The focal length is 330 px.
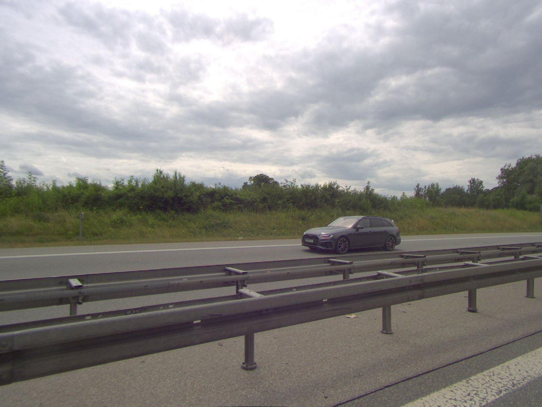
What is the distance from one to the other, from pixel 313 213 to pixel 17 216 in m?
19.4

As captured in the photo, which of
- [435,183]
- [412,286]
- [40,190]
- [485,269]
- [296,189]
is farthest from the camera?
[435,183]

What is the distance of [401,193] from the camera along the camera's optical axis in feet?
119

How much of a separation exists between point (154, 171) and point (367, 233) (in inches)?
577

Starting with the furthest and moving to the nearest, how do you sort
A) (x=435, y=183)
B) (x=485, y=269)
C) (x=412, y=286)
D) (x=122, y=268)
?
(x=435, y=183)
(x=122, y=268)
(x=485, y=269)
(x=412, y=286)

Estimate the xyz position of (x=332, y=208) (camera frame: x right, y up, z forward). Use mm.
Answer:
(5145, -413, 28410)

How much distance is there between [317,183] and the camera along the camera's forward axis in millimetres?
30267

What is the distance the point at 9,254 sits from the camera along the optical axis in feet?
32.0

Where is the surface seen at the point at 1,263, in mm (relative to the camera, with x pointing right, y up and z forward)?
(-7016, -1498, 8341)

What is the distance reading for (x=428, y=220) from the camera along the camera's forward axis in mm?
34151

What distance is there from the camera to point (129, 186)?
2091 cm

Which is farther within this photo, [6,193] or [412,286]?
[6,193]

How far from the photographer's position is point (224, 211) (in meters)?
23.5

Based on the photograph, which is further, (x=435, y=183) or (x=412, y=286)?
(x=435, y=183)

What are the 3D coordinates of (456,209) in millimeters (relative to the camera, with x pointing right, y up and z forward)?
(22187, -662, 41090)

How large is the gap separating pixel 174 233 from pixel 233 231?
12.1 feet

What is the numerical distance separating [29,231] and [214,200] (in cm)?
1137

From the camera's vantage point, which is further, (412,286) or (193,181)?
(193,181)

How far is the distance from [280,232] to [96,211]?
1045 cm

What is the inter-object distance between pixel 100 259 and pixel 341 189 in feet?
83.1

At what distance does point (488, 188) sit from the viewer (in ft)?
183

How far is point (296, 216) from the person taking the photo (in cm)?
2533

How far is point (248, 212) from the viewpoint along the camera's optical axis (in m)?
24.0
